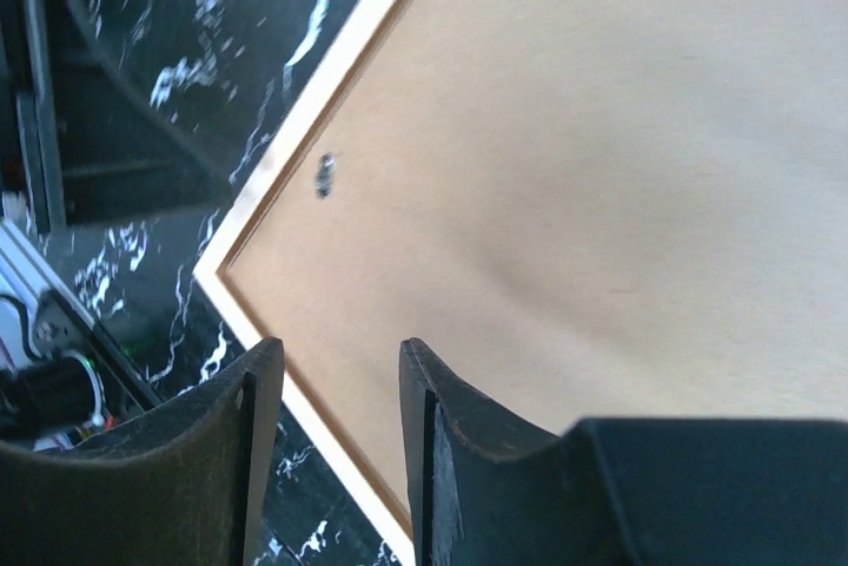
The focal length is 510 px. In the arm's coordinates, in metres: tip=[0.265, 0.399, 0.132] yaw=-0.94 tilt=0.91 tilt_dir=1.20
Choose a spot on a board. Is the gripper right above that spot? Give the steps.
Board: at (595, 177)
Going straight down, the gripper lands at: (474, 299)
Error right in the picture: about 0.049 m
Error up in the picture: about 0.053 m
Picture right, in the arm's axes = (cos(yaw), sin(yaw)) = (cos(-0.94), sin(-0.94)) = (0.590, -0.808)
Picture up, in the arm's axes = (-sin(yaw), cos(yaw)) = (0.808, 0.590)
Move = error right * picture right + error up * picture up = 0.049 * (0.590, -0.808) + 0.053 * (0.808, 0.590) = (0.072, -0.008) m
Goal = tip + move = (0.265, 0.399) + (0.072, -0.008) = (0.337, 0.391) m
Distance to move = sqrt(0.072^2 + (-0.008)^2) = 0.072 m
Lined up (within 0.02 m)? 0.072 >= 0.02, so no
